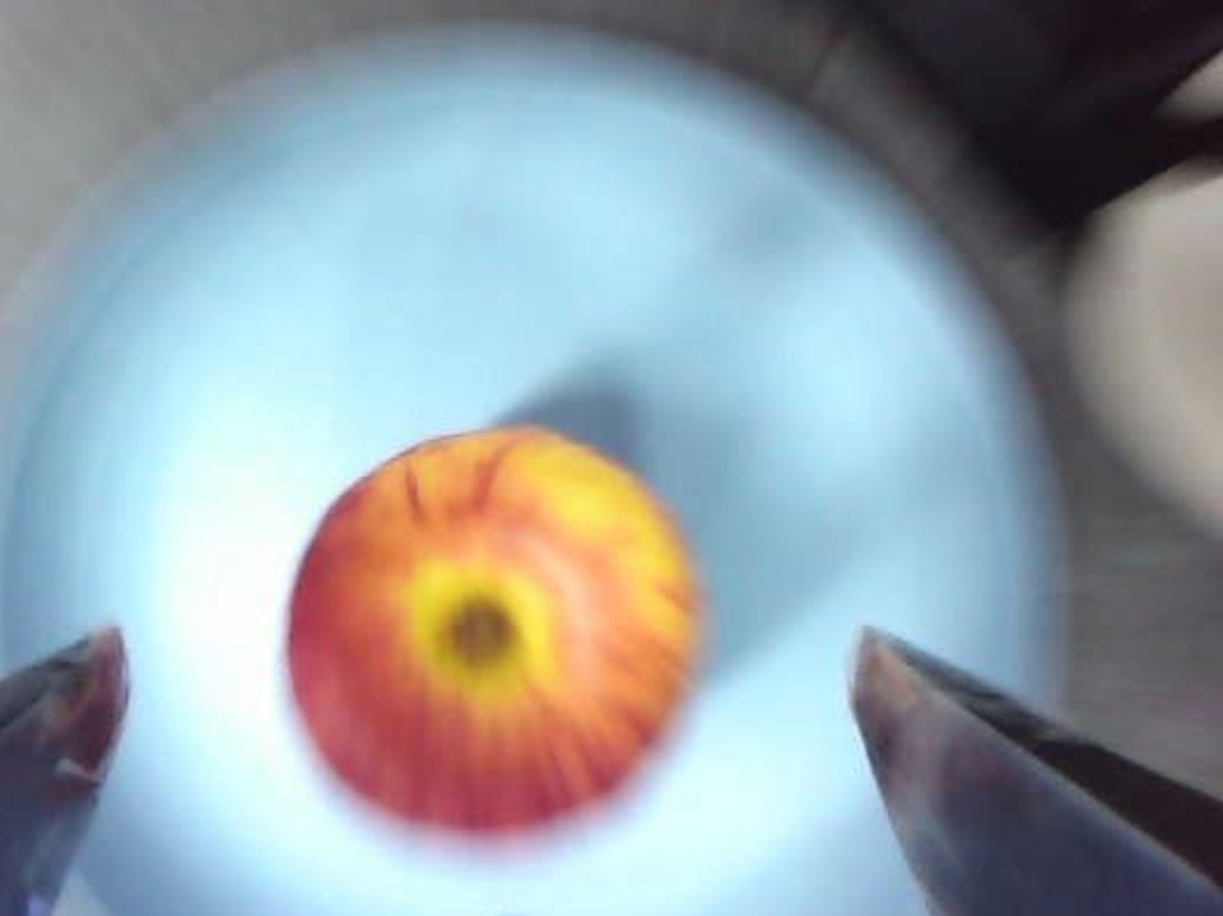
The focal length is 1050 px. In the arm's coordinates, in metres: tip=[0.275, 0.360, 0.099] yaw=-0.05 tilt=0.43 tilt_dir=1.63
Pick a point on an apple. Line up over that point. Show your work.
Apple: at (494, 624)
Going straight down, the gripper lands at: (500, 641)
Gap right in the image ≈ -0.001 m
Gap up in the image ≈ 0.002 m
Image right, in the arm's axes = (cos(yaw), sin(yaw)) = (cos(-0.05), sin(-0.05)) = (0.999, -0.050)
Image up, in the arm's axes = (-sin(yaw), cos(yaw)) = (0.050, 0.999)
Move = gap right × image right + gap up × image up = -0.001 × (0.999, -0.050) + 0.002 × (0.050, 0.999) = (-0.001, 0.002) m
Goal = tip + move = (0.275, 0.360) + (-0.001, 0.002) = (0.274, 0.362) m
Distance to move = √((-0.001)² + 0.002²) = 0.002 m
Already lined up (within 0.02 m)? 0.002 < 0.02, so yes
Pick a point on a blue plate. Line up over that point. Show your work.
Blue plate: at (433, 252)
Going straight down, the gripper lands at: (500, 641)
Gap right in the image ≈ -0.017 m
Gap up in the image ≈ 0.071 m
Image right, in the arm's axes = (cos(yaw), sin(yaw)) = (cos(-0.05), sin(-0.05)) = (0.999, -0.050)
Image up, in the arm's axes = (-sin(yaw), cos(yaw)) = (0.050, 0.999)
Move = gap right × image right + gap up × image up = -0.017 × (0.999, -0.050) + 0.071 × (0.050, 0.999) = (-0.013, 0.072) m
Goal = tip + move = (0.275, 0.360) + (-0.013, 0.072) = (0.262, 0.432) m
Distance to move = √((-0.013)² + 0.072²) = 0.073 m
Already lined up (within 0.02 m)? 0.073 ≥ 0.02, so no
